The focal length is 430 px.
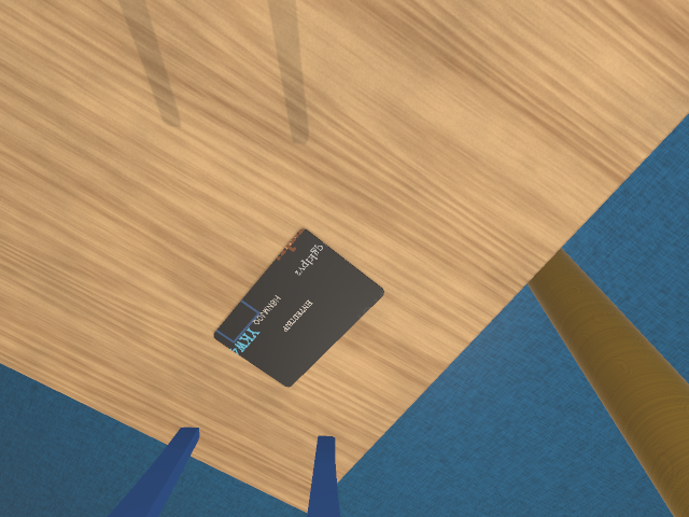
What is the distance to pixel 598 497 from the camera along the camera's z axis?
1388 millimetres

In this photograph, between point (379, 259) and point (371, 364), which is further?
point (371, 364)

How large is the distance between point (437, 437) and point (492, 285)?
50.02 inches

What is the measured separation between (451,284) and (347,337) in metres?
0.06

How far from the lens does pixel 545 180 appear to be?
19.0cm

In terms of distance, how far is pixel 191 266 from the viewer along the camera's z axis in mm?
224

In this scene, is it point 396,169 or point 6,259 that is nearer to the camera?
point 396,169

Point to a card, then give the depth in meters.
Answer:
(298,309), 0.228 meters

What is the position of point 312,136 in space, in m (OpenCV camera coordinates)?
(-0.014, -0.054, 0.191)

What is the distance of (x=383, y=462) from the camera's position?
1407mm

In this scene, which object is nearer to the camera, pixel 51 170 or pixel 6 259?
pixel 51 170

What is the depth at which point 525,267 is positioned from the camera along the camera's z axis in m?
0.21

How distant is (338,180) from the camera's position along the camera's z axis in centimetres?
19.8

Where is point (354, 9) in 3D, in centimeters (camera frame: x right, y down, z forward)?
(0.4, -9.8, 16.9)

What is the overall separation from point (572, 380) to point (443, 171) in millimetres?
1238

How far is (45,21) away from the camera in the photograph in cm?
18.1

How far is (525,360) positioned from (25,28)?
4.114 ft

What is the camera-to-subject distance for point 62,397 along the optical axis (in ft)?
4.63
